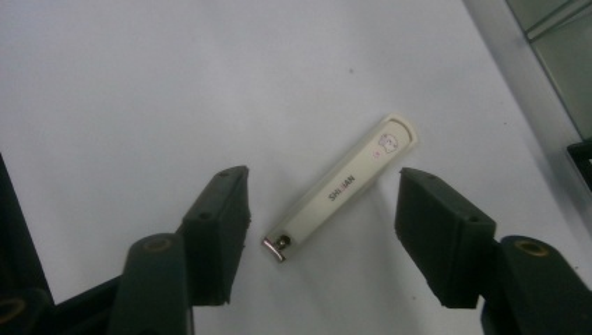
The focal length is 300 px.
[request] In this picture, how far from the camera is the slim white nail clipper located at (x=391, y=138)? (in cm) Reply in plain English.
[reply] From where the picture was taken, the slim white nail clipper located at (x=391, y=138) is about 11.6 cm away.
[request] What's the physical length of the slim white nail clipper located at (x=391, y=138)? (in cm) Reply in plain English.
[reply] The span of the slim white nail clipper located at (x=391, y=138) along its longest direction is 7.2 cm.
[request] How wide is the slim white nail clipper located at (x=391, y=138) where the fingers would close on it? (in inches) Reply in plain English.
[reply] The physical width of the slim white nail clipper located at (x=391, y=138) comes out to 0.5 in.
